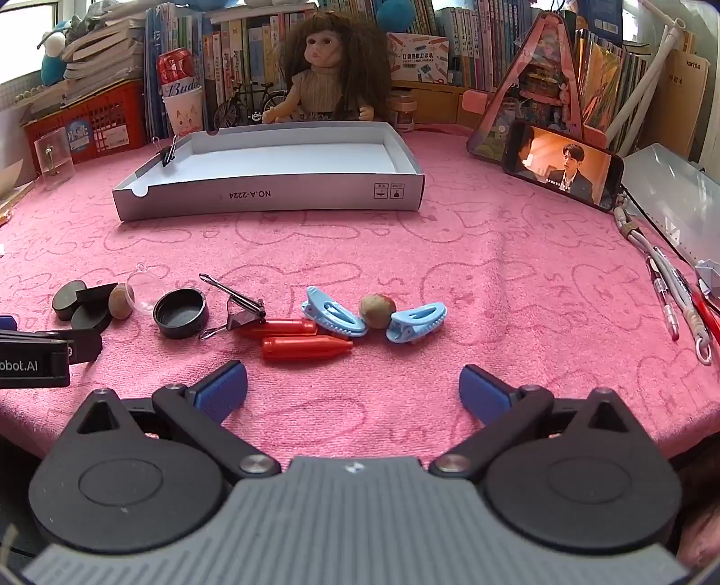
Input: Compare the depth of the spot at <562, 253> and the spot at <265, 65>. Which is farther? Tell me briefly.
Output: It would be the spot at <265, 65>.
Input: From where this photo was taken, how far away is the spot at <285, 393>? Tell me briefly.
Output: About 0.152 metres from the camera.
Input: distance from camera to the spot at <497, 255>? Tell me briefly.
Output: Estimated at 0.247 metres.
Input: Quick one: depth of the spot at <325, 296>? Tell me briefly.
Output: Depth: 0.184 metres.
